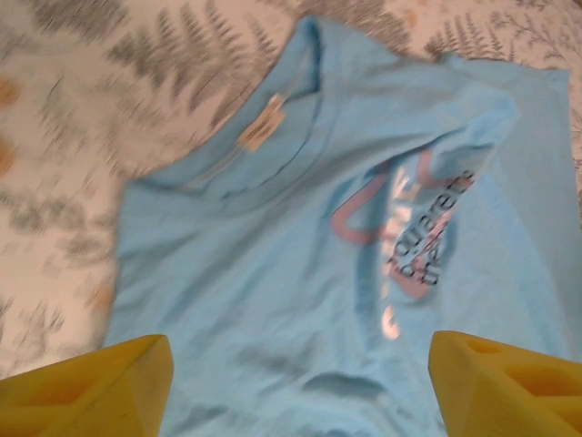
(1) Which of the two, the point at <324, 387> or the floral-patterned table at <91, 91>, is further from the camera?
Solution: point at <324, 387>
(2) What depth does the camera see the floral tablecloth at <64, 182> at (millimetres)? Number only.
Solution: 214
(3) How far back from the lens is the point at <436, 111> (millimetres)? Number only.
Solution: 302
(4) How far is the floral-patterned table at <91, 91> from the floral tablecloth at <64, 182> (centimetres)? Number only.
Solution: 6.1
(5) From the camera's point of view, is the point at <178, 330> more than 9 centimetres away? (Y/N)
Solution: Y
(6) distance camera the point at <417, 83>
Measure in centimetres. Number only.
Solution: 31.0
